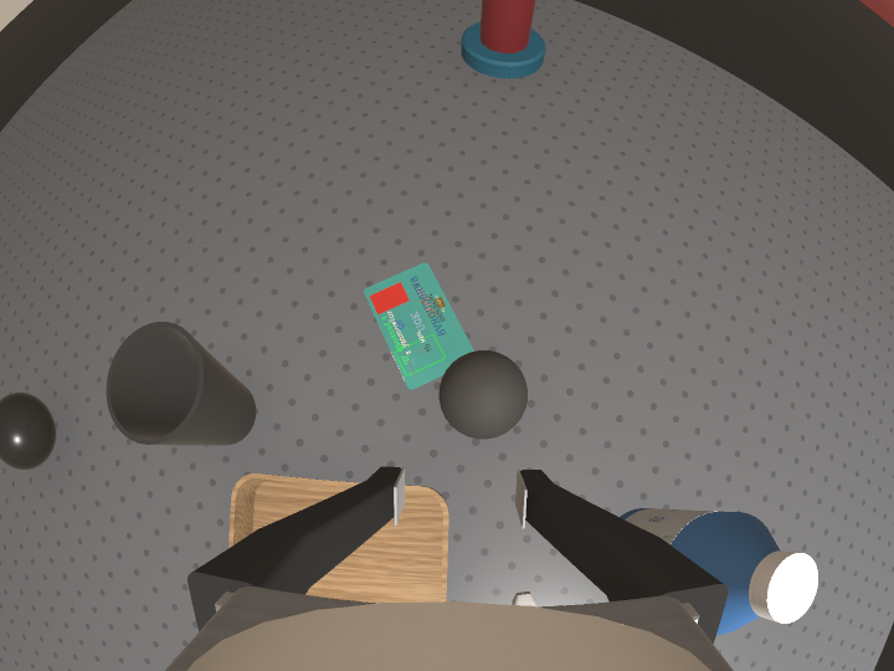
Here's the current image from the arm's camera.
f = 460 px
nearer jaws the ball at pixel (483, 394) vs the bottle at pixel (738, 562): ball
the cup at pixel (169, 390) offset from the gripper tips along pointing direction (inches): 4
left or right from the jaws to the cup at pixel (169, 390): left
lateral correction for the ball at pixel (25, 431) (inches; count right as positive): -13
point (90, 310) lateral displacement from the gripper axis (inches; positive means right): -13
hand move to the card at pixel (417, 324) (inches; count right and up and forward as positive): [-1, +2, +7]
